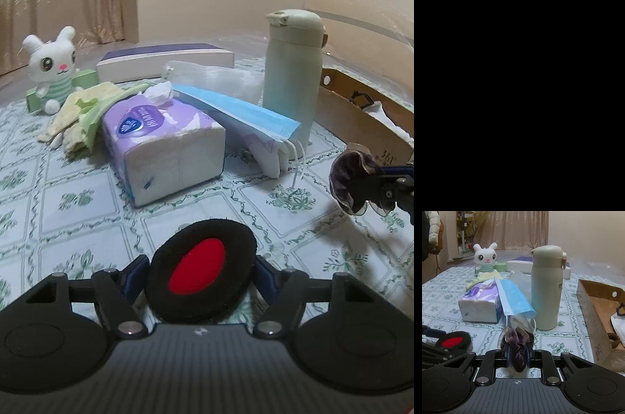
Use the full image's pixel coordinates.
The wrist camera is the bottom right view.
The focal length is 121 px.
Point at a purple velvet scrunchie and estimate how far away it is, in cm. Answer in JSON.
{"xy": [518, 350], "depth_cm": 12.1}
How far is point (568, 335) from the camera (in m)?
0.253
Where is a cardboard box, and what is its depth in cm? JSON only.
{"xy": [596, 334], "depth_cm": 20.4}
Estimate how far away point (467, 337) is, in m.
0.221
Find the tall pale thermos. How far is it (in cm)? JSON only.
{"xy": [546, 289], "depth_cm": 22.2}
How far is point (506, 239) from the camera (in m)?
1.815
